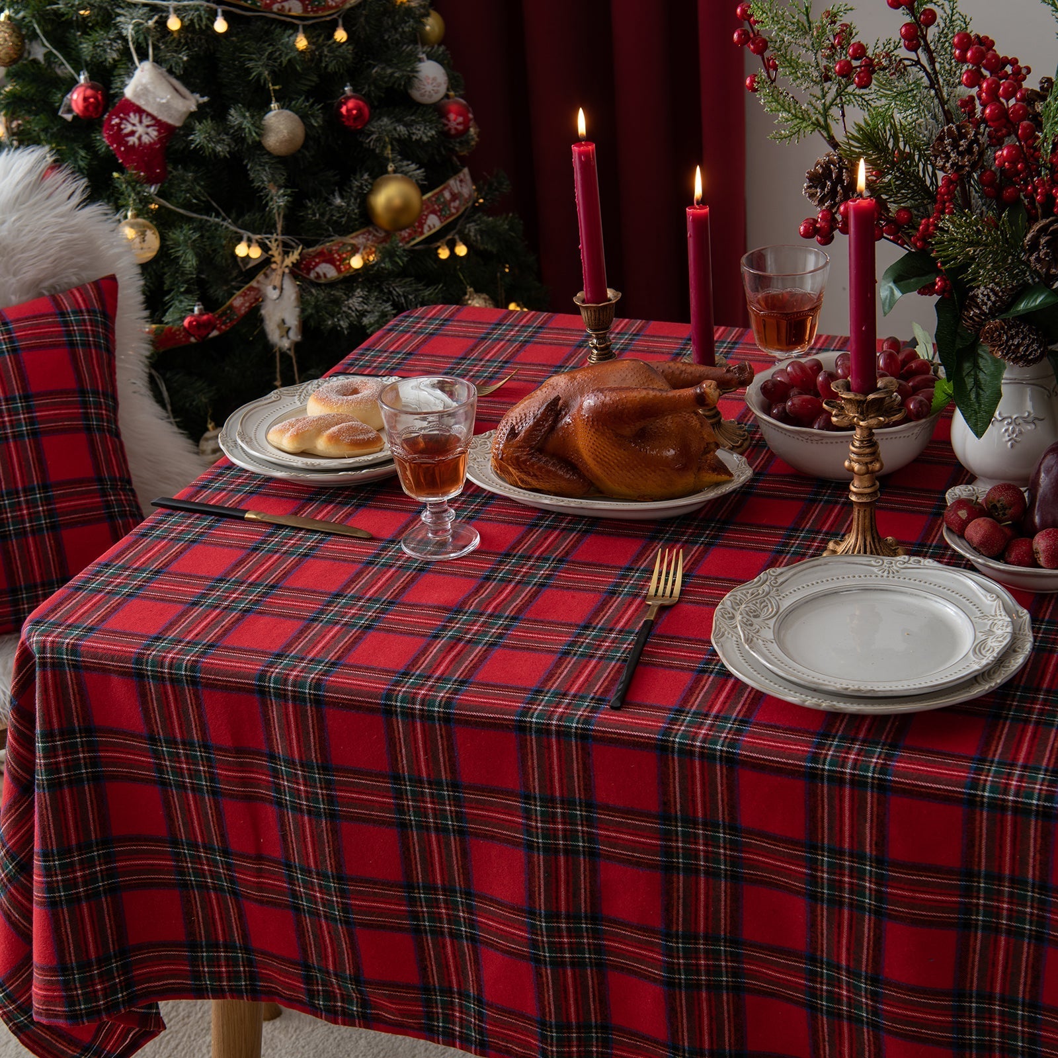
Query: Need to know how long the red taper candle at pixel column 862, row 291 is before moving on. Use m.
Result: about 0.19 metres
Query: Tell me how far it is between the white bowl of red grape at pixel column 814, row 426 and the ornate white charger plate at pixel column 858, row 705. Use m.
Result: about 0.42 metres
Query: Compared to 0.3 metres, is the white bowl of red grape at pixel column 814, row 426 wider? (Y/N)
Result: N
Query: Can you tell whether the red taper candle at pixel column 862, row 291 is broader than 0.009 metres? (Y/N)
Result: Y
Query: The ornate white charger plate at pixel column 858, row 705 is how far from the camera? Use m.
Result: about 1.55 metres
